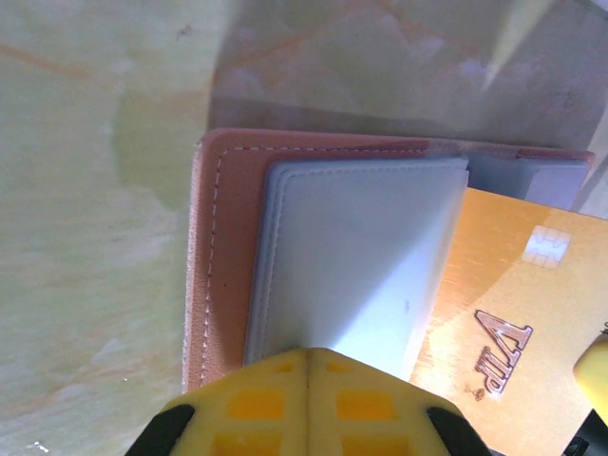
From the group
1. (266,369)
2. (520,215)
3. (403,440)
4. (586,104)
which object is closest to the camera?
(403,440)

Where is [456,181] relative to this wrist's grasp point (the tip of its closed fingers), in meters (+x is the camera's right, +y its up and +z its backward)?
(0.039, 0.042, -0.003)

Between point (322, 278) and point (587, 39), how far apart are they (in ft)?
0.399

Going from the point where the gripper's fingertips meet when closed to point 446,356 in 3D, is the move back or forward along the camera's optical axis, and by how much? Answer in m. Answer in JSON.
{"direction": "forward", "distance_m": 0.024}

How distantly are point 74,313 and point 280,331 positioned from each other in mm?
40

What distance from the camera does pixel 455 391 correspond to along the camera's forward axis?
0.121 metres

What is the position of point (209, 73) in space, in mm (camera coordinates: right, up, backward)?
(-16, 26, -62)

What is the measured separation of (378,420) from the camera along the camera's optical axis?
60mm

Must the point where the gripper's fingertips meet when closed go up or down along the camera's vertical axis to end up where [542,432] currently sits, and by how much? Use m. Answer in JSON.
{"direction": "down", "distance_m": 0.032}

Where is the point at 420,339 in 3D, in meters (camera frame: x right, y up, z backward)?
(0.037, -0.036, -0.119)

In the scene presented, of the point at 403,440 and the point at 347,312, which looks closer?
the point at 403,440

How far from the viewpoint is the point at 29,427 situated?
0.070 meters

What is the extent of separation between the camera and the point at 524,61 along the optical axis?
0.108 metres

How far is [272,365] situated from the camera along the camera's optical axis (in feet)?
0.261

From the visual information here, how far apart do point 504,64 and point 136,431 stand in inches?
5.27

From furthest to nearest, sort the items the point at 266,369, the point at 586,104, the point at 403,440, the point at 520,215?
the point at 586,104 → the point at 520,215 → the point at 266,369 → the point at 403,440

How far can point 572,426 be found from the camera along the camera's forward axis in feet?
0.354

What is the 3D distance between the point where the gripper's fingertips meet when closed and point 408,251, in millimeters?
35

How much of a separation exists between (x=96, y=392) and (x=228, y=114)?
61 mm

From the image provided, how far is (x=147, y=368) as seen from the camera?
0.079 m

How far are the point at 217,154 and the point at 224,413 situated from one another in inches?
1.73

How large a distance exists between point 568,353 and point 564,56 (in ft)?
0.302

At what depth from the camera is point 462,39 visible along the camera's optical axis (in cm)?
9.1

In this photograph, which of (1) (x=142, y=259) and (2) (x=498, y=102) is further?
(2) (x=498, y=102)

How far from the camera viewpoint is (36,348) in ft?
0.211

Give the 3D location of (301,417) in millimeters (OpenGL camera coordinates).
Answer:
(0, -31, -60)

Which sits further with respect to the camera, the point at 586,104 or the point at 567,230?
the point at 586,104
